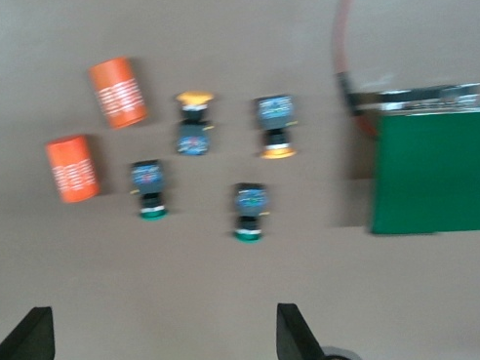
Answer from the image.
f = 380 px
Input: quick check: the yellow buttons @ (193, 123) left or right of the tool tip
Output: Right.
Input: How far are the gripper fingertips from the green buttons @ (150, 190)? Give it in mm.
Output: 343 mm.
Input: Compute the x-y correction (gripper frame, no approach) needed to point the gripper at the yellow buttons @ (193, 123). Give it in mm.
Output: Right 13 mm; up 94 mm.
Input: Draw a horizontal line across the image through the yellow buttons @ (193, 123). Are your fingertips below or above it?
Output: Below.
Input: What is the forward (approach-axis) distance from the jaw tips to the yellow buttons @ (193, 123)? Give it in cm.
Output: 32.3 cm.
